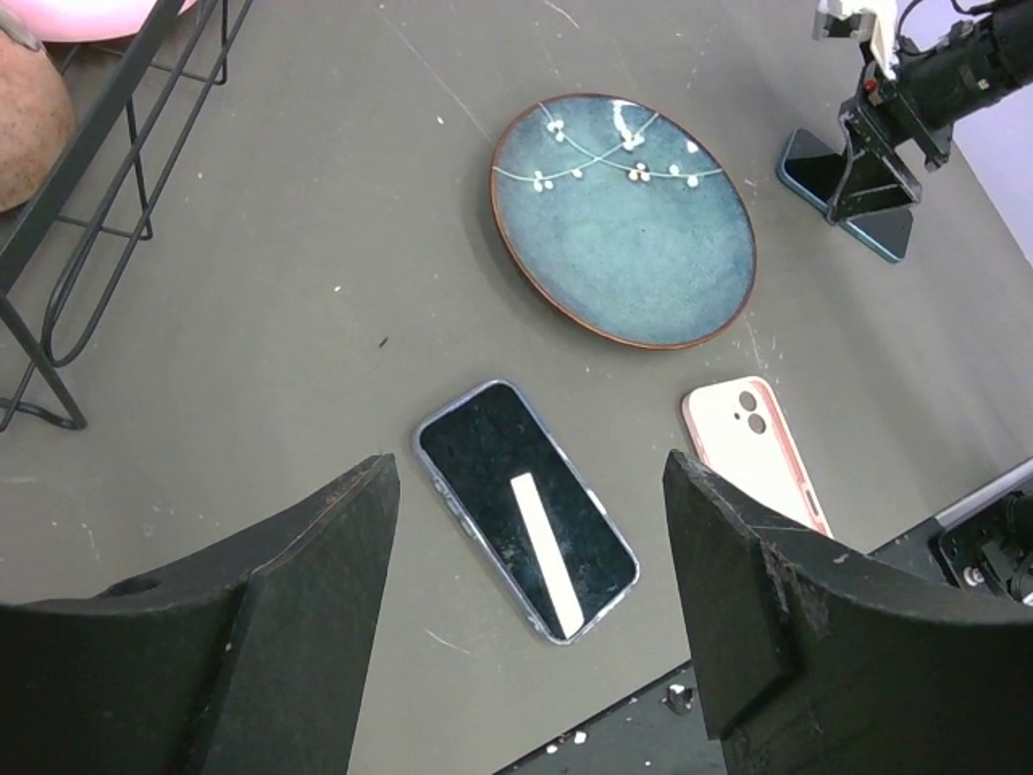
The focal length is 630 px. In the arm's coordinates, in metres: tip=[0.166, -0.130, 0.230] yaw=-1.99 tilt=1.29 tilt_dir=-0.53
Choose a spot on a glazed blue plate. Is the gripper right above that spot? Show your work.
Glazed blue plate: at (622, 218)
Where the gripper would land: (394, 572)
Gap right in the image: about 0.143 m
Gap up in the image: about 0.259 m
Image right, in the arm's axes = (cos(yaw), sin(yaw)) = (cos(-1.99), sin(-1.99)) = (-0.407, -0.913)
Image up, in the arm's axes = (-sin(yaw), cos(yaw)) = (0.913, -0.407)
Move = gap right * image right + gap up * image up = 0.143 * (-0.407, -0.913) + 0.259 * (0.913, -0.407) = (0.178, -0.236) m
New position = tip + move = (0.166, -0.130) + (0.178, -0.236) = (0.344, -0.366) m
Length of the move = sqrt(0.178^2 + (-0.236)^2) = 0.296 m
Lined up (within 0.02 m)? 0.296 >= 0.02, so no
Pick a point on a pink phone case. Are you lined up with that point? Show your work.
Pink phone case: at (740, 435)
Where the gripper would land: (394, 572)
Gap right in the image: about 0.235 m
Gap up in the image: about 0.105 m
Image right, in the arm's axes = (cos(yaw), sin(yaw)) = (cos(-1.99), sin(-1.99)) = (-0.407, -0.913)
Image up, in the arm's axes = (-sin(yaw), cos(yaw)) = (0.913, -0.407)
Move = gap right * image right + gap up * image up = 0.235 * (-0.407, -0.913) + 0.105 * (0.913, -0.407) = (0.000, -0.257) m
New position = tip + move = (0.166, -0.130) + (0.000, -0.257) = (0.166, -0.387) m
Length of the move = sqrt(0.000^2 + (-0.257)^2) = 0.257 m
Lined up (within 0.02 m)? 0.257 >= 0.02, so no
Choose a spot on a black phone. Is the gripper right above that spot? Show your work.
Black phone: at (518, 496)
Where the gripper would land: (394, 572)
Gap right in the image: about 0.066 m
Gap up in the image: about 0.045 m
Image right, in the arm's axes = (cos(yaw), sin(yaw)) = (cos(-1.99), sin(-1.99)) = (-0.407, -0.913)
Image up, in the arm's axes = (-sin(yaw), cos(yaw)) = (0.913, -0.407)
Move = gap right * image right + gap up * image up = 0.066 * (-0.407, -0.913) + 0.045 * (0.913, -0.407) = (0.014, -0.079) m
New position = tip + move = (0.166, -0.130) + (0.014, -0.079) = (0.180, -0.209) m
Length of the move = sqrt(0.014^2 + (-0.079)^2) = 0.080 m
Lined up (within 0.02 m)? 0.080 >= 0.02, so no
